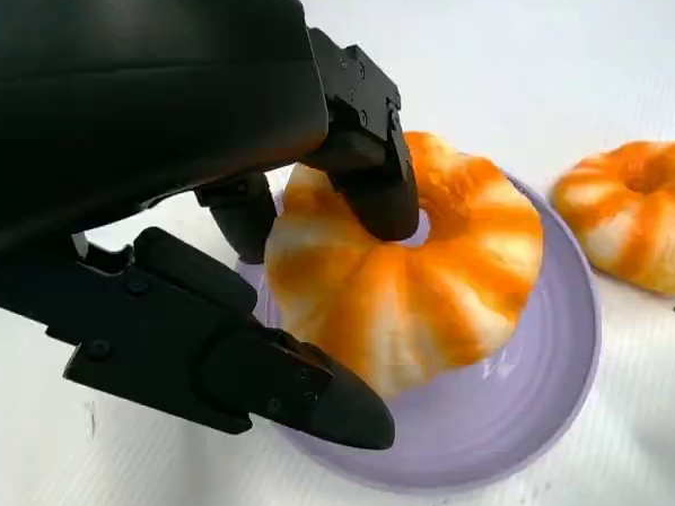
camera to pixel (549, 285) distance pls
25.7 cm.
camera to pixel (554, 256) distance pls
25.7 cm.
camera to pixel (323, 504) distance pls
22.5 cm.
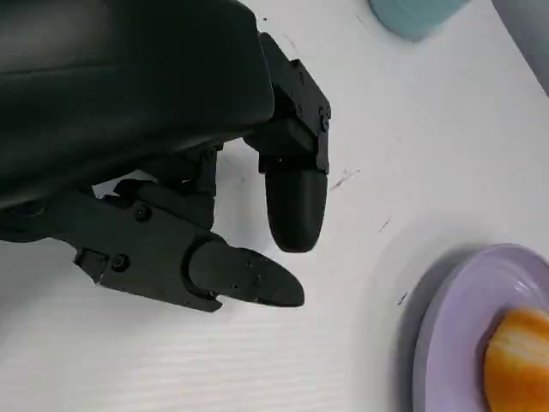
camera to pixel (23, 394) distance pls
13.8 cm.
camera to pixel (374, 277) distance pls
22.4 cm.
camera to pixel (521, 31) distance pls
37.5 cm.
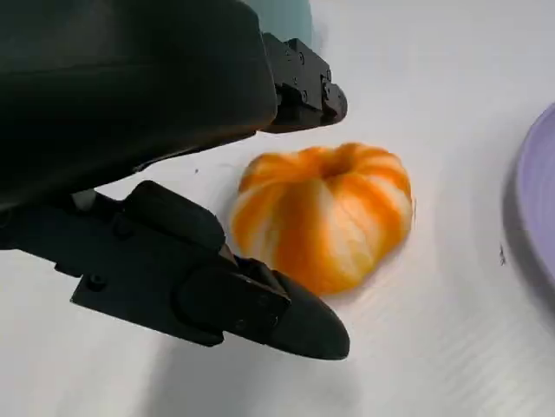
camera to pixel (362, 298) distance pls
19.4 cm.
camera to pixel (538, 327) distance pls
16.7 cm.
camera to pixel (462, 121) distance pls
24.4 cm.
